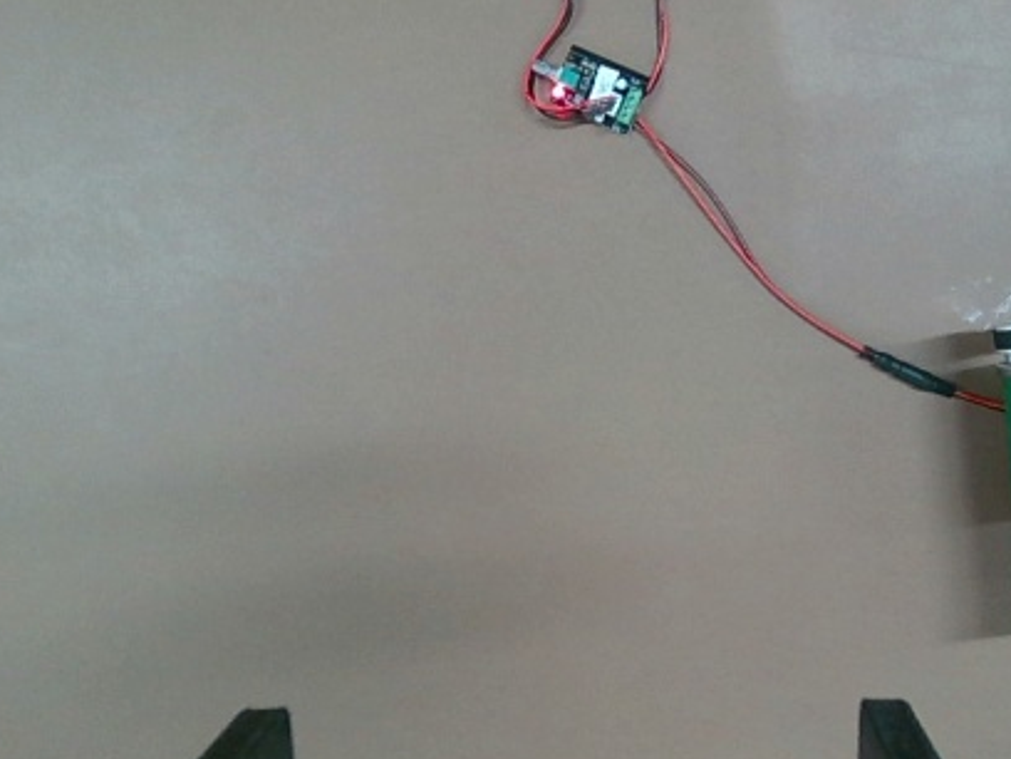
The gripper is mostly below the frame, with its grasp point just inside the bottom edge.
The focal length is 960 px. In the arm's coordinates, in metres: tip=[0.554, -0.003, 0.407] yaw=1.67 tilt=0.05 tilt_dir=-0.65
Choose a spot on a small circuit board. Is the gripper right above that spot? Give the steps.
Small circuit board: at (603, 90)
Where the gripper would land: (649, 379)
Offset right in the image ~ -0.023 m
Offset up in the image ~ 0.167 m
Image right, in the arm's axes = (cos(yaw), sin(yaw)) = (cos(1.67), sin(1.67)) = (-0.099, 0.995)
Image up, in the arm's axes = (-sin(yaw), cos(yaw)) = (-0.995, -0.099)
Move = offset right * image right + offset up * image up = -0.023 * (-0.099, 0.995) + 0.167 * (-0.995, -0.099) = (-0.164, -0.039) m
Goal = tip + move = (0.554, -0.003) + (-0.164, -0.039) = (0.390, -0.042) m
Length of the move = sqrt((-0.164)**2 + (-0.039)**2) = 0.169 m
Lined up (within 0.02 m)? 0.169 >= 0.02, so no
